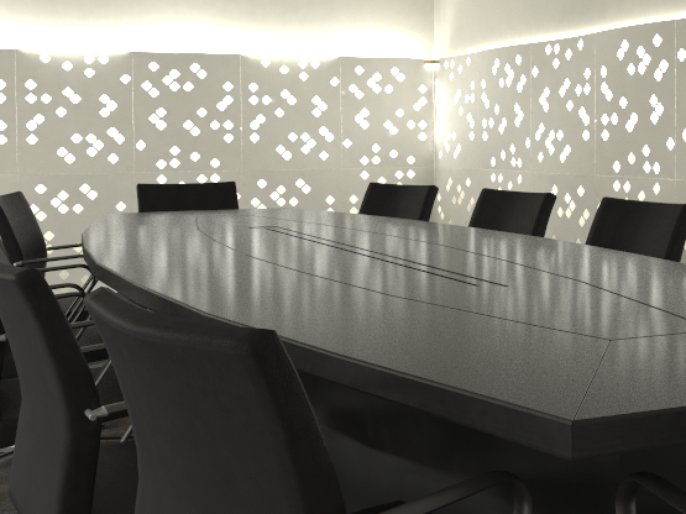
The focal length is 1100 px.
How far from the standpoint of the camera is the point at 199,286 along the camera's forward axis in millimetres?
2144

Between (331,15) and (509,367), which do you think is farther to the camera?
(331,15)

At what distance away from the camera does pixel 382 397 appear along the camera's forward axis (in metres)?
1.37

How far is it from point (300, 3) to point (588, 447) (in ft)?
18.2

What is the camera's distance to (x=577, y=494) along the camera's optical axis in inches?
60.6

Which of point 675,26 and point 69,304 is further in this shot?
point 675,26

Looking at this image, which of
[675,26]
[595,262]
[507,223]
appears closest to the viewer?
[595,262]

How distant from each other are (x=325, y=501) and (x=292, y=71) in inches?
209

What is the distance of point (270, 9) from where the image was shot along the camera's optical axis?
6321 mm

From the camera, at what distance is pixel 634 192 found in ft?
15.4

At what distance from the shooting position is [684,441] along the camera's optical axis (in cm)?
114

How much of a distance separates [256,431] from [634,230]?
2170mm

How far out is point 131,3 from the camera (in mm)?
6060

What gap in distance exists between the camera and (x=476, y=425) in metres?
1.22

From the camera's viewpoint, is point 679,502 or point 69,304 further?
point 69,304

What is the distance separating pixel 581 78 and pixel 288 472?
165 inches

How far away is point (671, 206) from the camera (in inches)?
116

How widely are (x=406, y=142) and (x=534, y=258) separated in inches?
161

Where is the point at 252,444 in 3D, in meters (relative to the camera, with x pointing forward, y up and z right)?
(1.14, -0.19, -0.09)

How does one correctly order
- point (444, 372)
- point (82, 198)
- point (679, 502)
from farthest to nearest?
point (82, 198)
point (444, 372)
point (679, 502)

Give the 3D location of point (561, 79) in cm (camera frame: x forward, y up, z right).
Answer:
(518, 85, 105)

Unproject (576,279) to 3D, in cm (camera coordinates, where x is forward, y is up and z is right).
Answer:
(214, -5, 46)

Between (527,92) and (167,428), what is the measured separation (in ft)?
14.7
